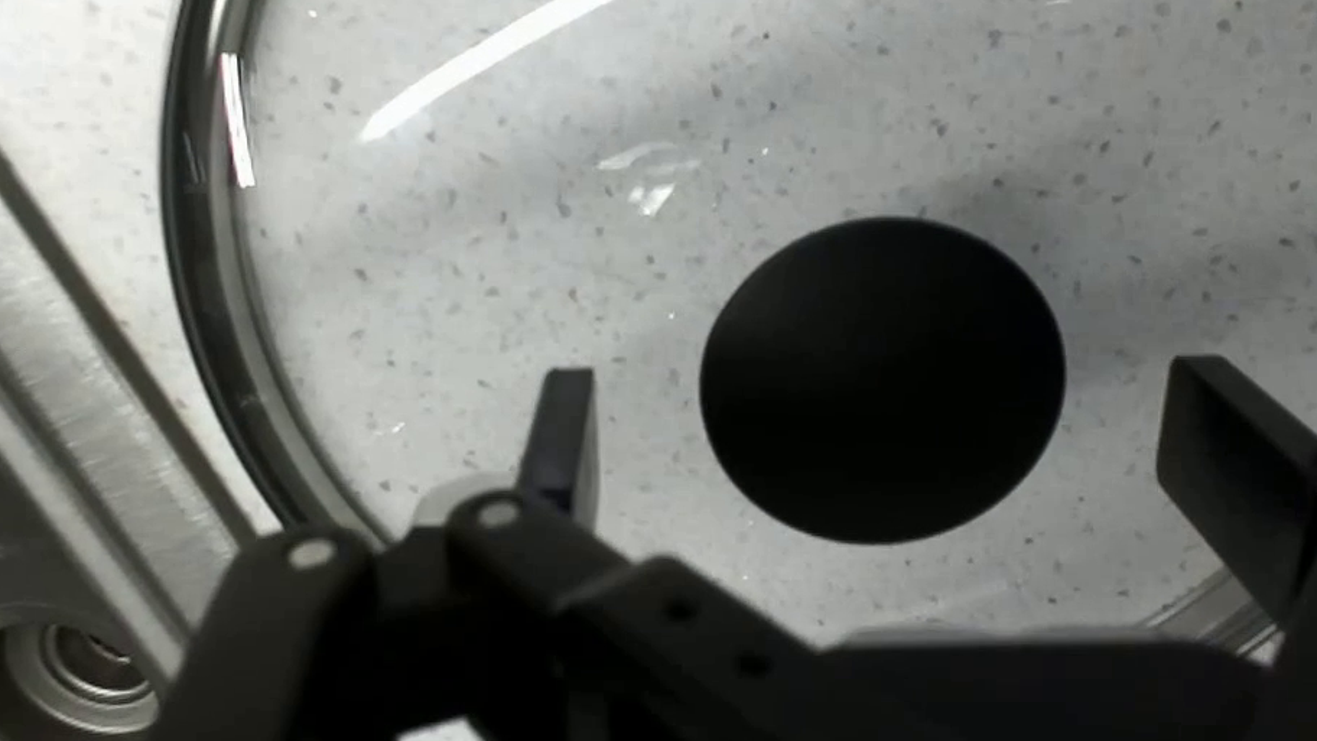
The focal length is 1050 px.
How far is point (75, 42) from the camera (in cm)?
21.5
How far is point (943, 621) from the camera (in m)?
0.267
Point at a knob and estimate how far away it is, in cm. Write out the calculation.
Location: (884, 383)
Endpoints: (701, 372), (1064, 390)
Apparent size = sqrt((1064 - 701)^2 + (390 - 372)^2) = 363 px
True size ≈ 5.8 cm
Depth = focal length * true size / apparent size = 1050 * 5.8 / 363 = 16.8 cm
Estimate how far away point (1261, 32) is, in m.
0.211
